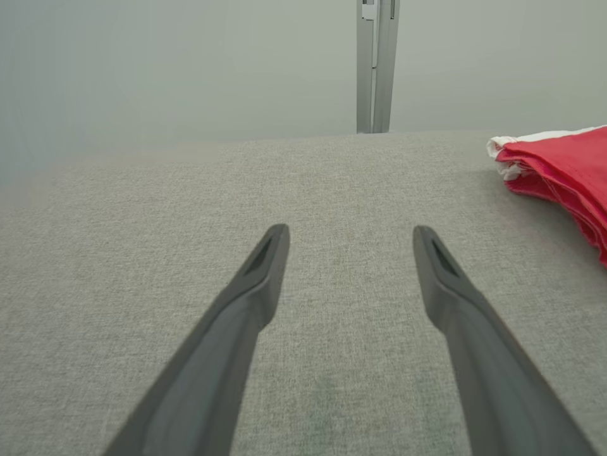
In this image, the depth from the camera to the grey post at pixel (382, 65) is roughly 61.3 cm.
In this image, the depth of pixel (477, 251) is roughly 20.0 cm.
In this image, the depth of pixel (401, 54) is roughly 59.8 cm.
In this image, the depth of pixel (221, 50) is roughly 60.3 cm.
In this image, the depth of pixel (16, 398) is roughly 16.6 cm.
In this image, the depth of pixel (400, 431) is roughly 13.4 cm.
